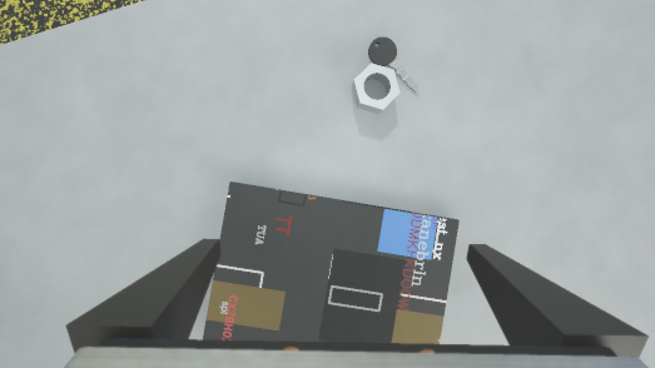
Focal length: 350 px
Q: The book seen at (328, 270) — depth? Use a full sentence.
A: The distance between the camera and the book seen at (328, 270) comes out to 27.0 centimetres.
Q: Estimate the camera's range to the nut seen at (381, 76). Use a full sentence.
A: The nut seen at (381, 76) lies at roughly 27.6 centimetres from the camera.
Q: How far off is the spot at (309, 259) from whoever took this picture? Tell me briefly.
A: The spot at (309, 259) is at a depth of 26.9 centimetres.
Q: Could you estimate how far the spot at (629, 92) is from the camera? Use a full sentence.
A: The spot at (629, 92) appears at a camera distance of 29.8 centimetres.
